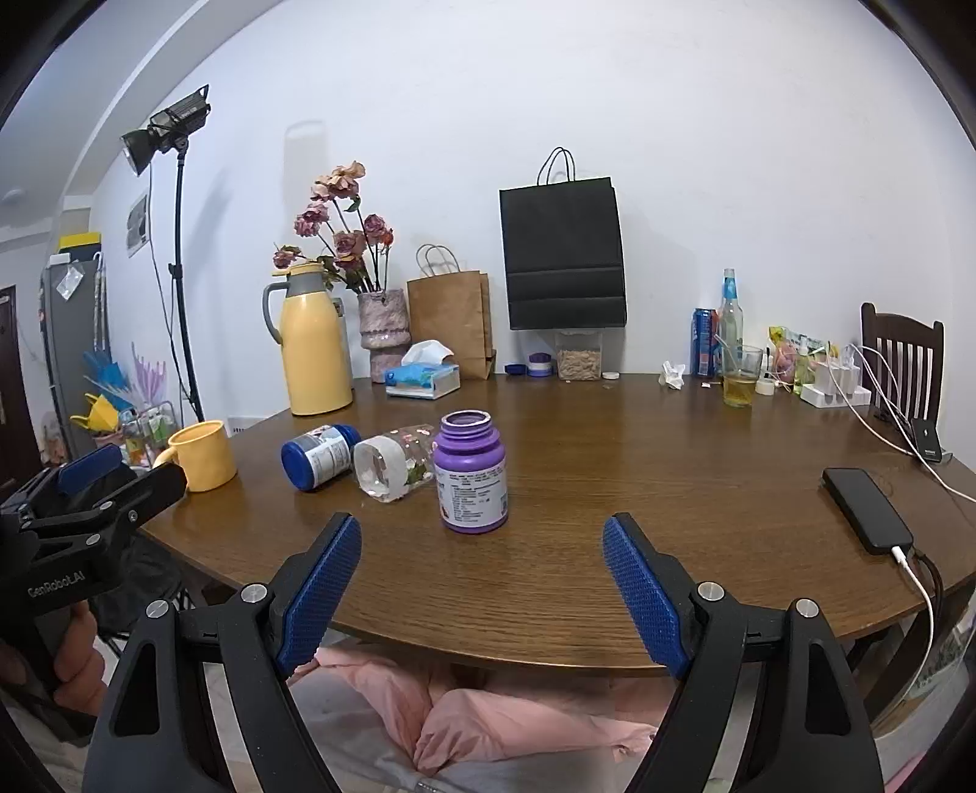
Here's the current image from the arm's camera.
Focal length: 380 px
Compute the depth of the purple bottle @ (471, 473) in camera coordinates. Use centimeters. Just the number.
30
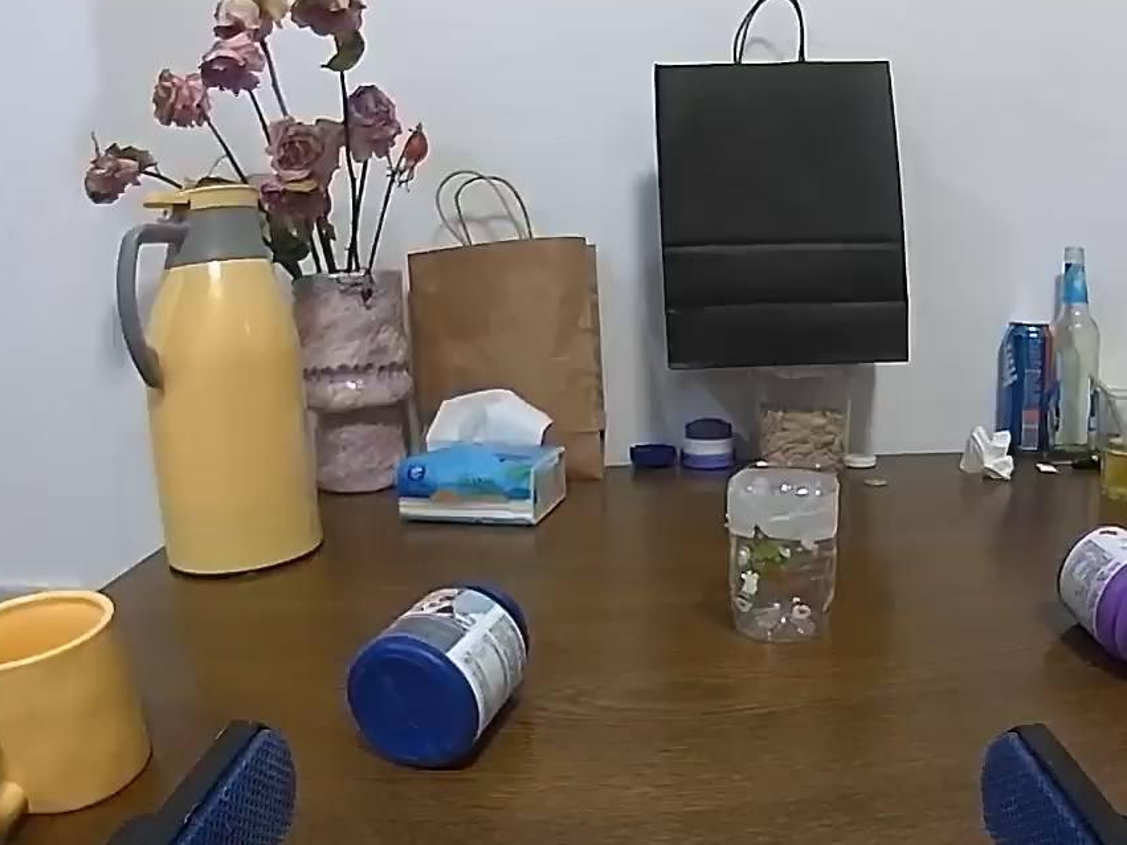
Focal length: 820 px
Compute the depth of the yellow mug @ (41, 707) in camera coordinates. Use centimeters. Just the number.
27
